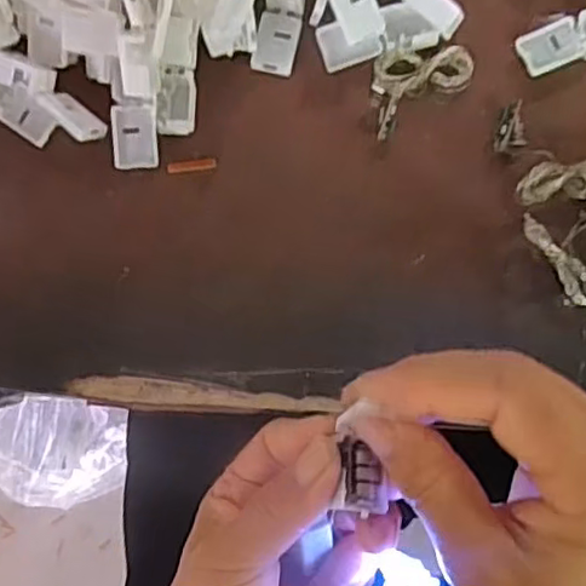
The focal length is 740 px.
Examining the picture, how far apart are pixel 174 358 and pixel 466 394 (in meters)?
0.167

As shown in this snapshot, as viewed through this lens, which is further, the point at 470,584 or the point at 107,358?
the point at 107,358

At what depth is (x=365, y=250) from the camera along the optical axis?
34.9 centimetres

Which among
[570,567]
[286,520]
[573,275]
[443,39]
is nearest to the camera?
[570,567]

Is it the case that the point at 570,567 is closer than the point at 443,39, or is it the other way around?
the point at 570,567

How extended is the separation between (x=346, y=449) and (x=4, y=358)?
0.184 meters

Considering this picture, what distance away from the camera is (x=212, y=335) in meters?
0.339

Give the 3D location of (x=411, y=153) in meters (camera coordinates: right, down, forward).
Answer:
(0.056, -0.063, 0.358)

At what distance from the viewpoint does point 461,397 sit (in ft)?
0.670

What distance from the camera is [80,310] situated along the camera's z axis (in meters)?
0.345

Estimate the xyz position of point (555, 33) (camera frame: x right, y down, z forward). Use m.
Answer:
(0.121, -0.116, 0.360)

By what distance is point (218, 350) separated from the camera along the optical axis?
33.7 cm

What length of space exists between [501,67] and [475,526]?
0.235 m

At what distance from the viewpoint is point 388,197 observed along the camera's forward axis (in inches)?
13.94

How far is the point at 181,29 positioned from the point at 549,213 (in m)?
0.184

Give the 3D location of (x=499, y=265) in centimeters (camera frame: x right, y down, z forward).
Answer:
(9.4, -1.1, 33.9)

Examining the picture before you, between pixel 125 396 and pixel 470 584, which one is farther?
pixel 125 396

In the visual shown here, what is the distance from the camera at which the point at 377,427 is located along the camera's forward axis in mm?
218

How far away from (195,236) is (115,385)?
78mm

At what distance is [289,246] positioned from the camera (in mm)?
352

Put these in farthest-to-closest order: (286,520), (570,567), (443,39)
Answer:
(443,39)
(286,520)
(570,567)

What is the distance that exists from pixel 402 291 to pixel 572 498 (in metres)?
0.161

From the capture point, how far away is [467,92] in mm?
364
